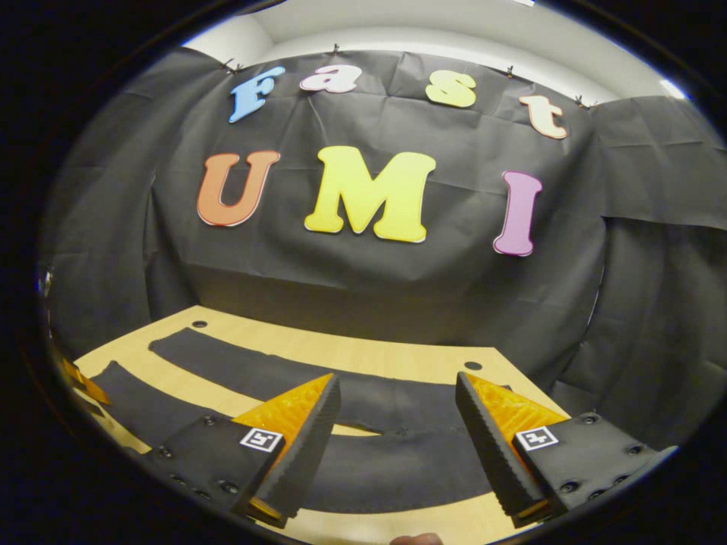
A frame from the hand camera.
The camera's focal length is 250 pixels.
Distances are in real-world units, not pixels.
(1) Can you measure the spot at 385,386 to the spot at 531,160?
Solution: Somewhere around 0.96 m.
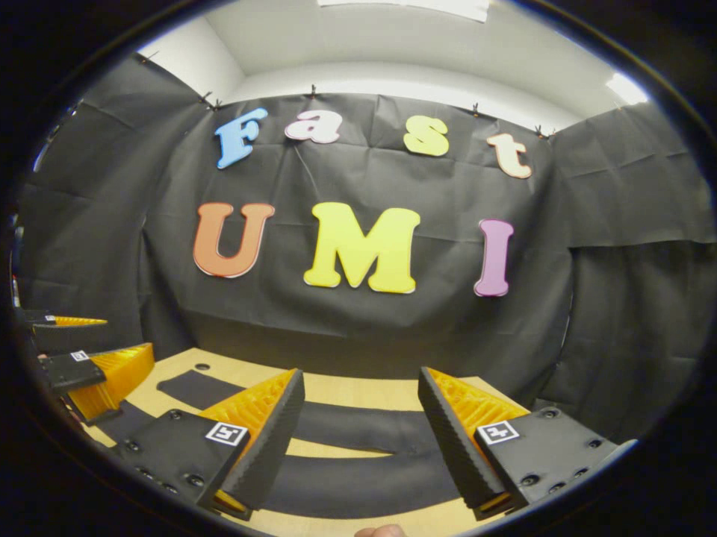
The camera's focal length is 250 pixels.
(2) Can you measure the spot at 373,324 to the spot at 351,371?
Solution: Somewhere around 0.22 m.
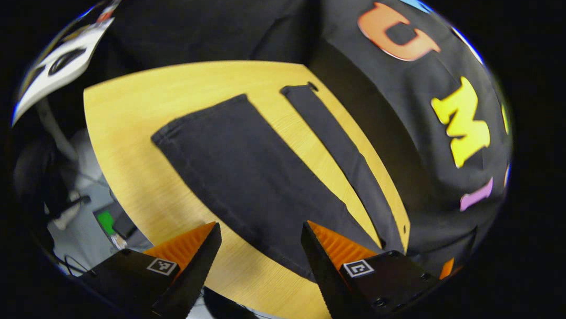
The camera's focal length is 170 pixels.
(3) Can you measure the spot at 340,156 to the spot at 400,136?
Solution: Somewhere around 0.42 m.
